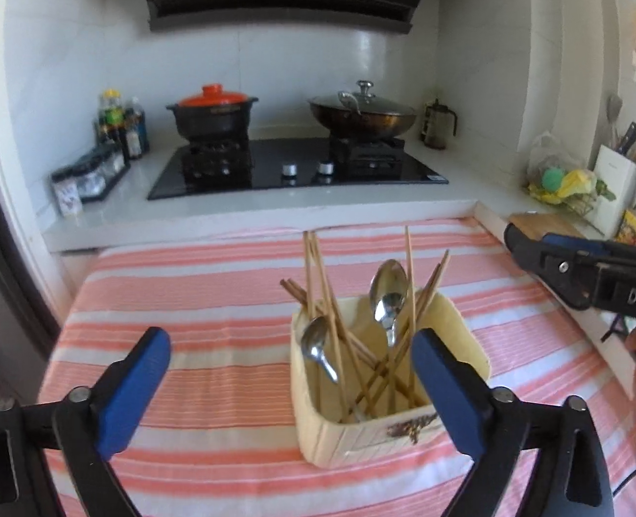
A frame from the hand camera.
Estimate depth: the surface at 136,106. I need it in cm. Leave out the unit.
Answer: 78.4
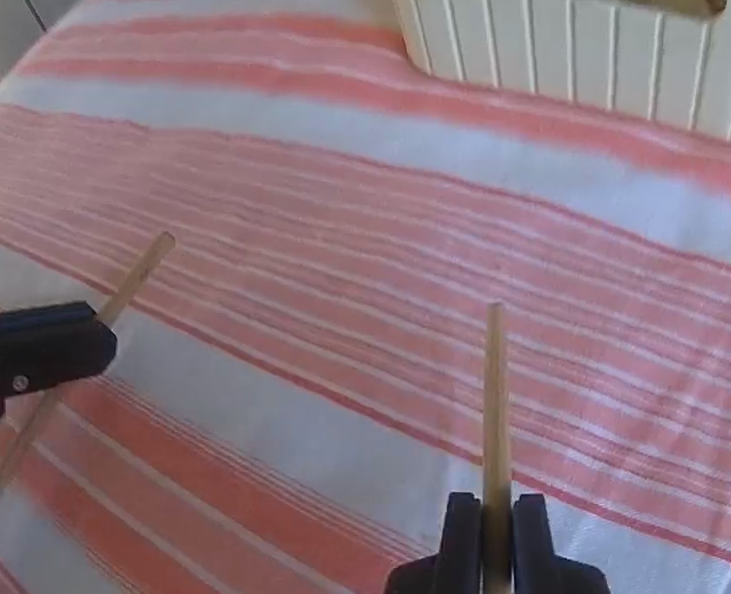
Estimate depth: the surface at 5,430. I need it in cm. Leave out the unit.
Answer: 20.8
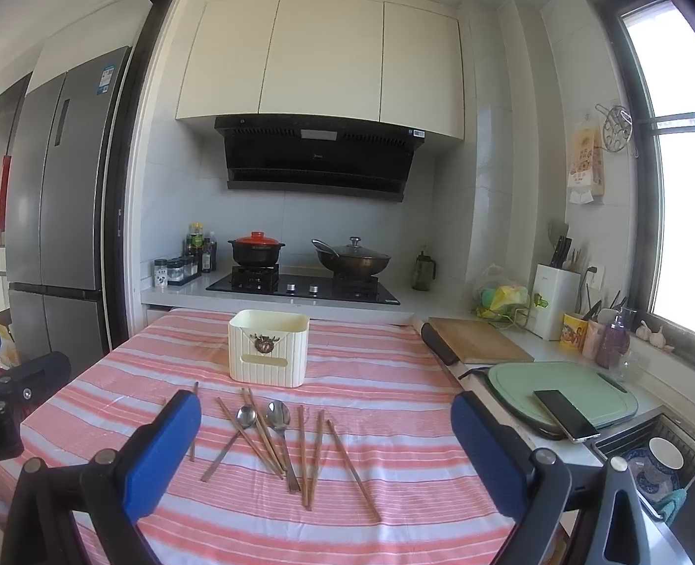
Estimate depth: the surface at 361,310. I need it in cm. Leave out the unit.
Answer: 104.2
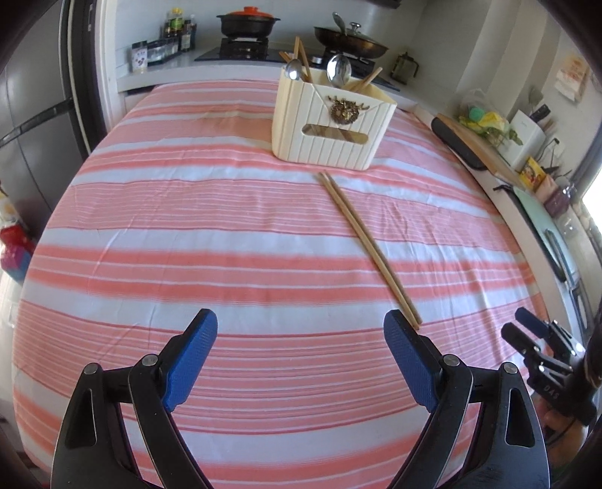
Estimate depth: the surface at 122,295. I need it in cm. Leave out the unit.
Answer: 16.7
